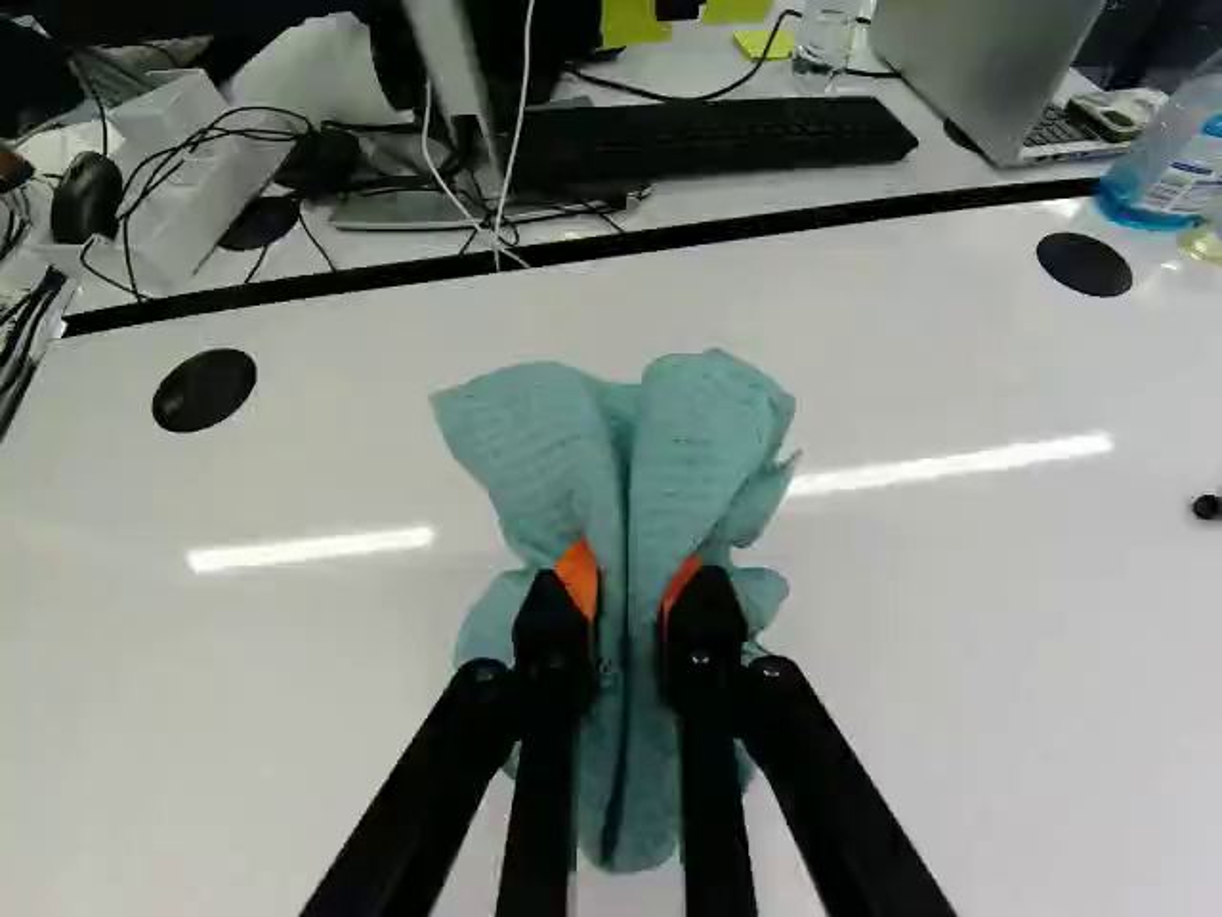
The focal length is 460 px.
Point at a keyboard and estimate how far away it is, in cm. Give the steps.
Pixel: (587, 144)
Endpoints: (518, 151), (904, 127)
Apparent size = √((904 - 518)² + (151 - 127)²) = 387 px
Actual size ≈ 41.7 cm
Depth = focal length · actual size / apparent size = 460 · 41.7 / 387 = 49.6 cm
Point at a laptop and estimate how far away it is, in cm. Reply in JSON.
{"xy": [986, 62], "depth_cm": 45.7}
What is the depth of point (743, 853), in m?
0.08
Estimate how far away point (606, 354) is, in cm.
39.8
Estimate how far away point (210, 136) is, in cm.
45.6
